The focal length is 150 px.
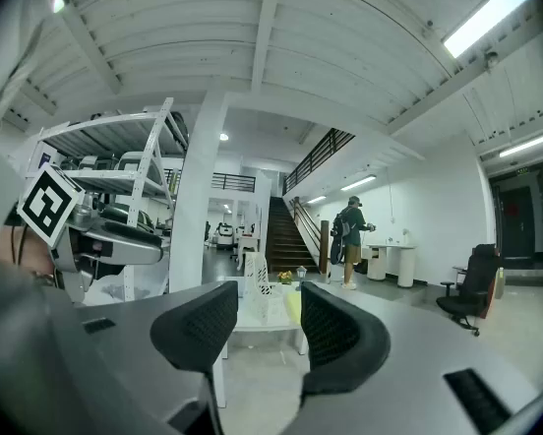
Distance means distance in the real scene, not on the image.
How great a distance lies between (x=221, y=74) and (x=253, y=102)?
52.7cm

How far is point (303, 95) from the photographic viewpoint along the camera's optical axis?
4.869ft

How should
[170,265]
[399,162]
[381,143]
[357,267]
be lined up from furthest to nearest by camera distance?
[357,267], [399,162], [381,143], [170,265]

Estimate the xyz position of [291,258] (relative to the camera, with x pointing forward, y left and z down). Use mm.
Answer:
(3663, -506, 1027)

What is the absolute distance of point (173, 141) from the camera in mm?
999

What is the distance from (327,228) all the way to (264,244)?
1.541 metres

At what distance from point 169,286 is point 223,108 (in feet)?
5.935

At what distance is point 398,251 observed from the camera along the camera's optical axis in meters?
2.579

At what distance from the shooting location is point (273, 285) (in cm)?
115.1

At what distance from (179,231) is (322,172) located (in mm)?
3759

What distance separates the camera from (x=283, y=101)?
1444mm

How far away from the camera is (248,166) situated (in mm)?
7370

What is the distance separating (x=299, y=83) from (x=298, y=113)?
37.0 cm

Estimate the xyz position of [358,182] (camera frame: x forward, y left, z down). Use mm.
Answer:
(3269, -2121, -834)

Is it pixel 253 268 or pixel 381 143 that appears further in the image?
pixel 381 143

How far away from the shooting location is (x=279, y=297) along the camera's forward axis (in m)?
0.656

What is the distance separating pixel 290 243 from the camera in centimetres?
429.3

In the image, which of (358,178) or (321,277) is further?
(358,178)

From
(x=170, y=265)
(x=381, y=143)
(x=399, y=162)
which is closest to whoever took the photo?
(x=170, y=265)

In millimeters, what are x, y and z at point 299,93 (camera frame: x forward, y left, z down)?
(1474, -348, -1505)

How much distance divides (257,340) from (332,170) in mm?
3687

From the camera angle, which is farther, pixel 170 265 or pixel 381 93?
pixel 381 93

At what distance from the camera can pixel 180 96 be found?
1283 millimetres
